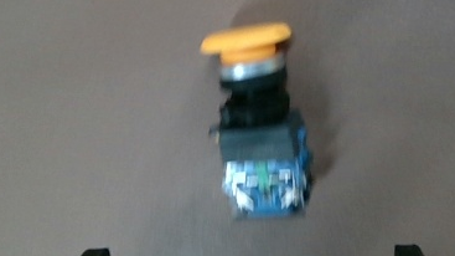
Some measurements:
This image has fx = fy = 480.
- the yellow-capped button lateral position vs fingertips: left 0.1 inches
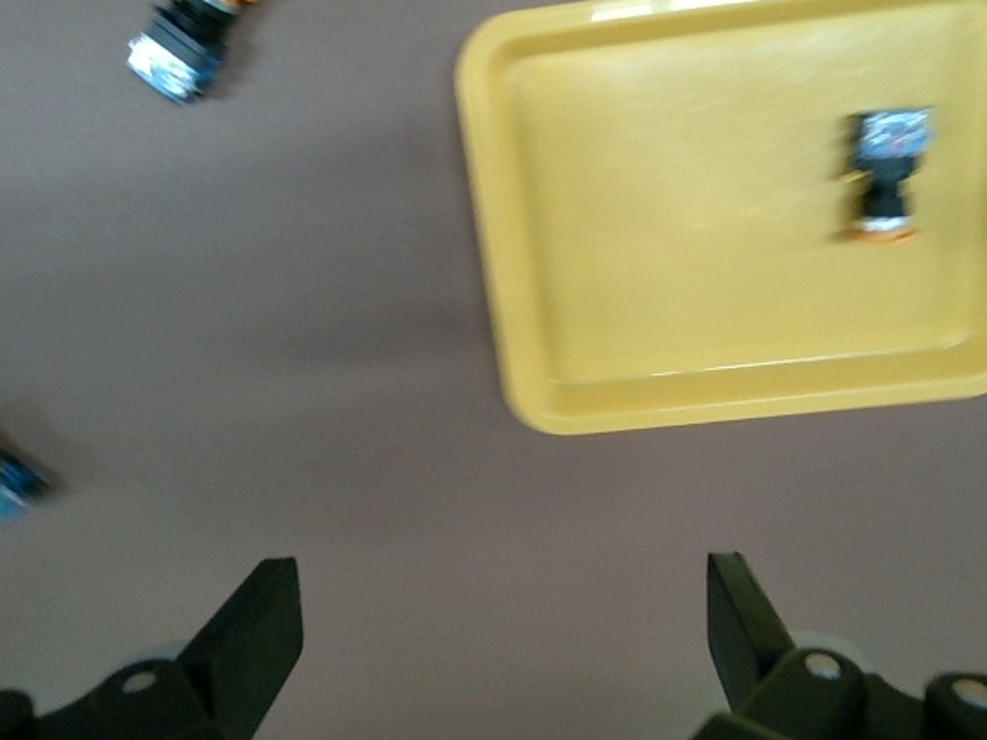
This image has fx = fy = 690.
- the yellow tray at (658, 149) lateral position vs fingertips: right 3.1 inches
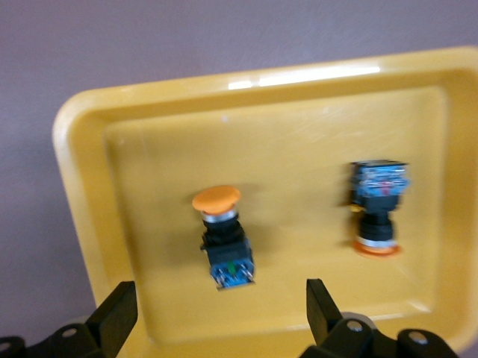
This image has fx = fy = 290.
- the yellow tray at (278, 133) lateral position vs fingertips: right 1.7 inches
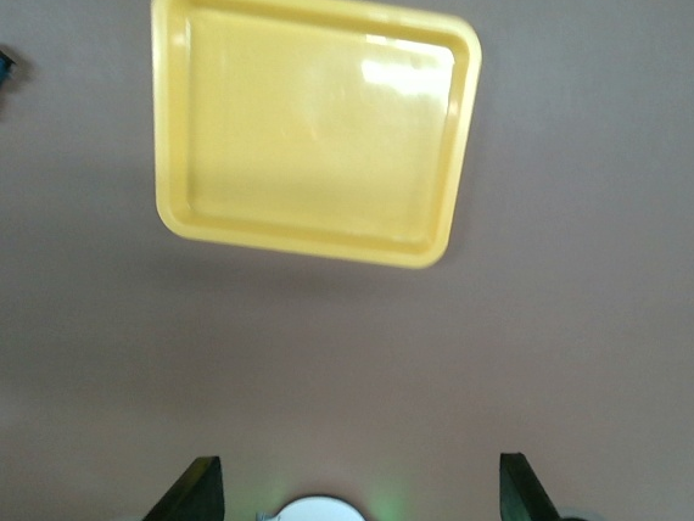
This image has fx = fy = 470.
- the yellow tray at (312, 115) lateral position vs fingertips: left 2.9 inches
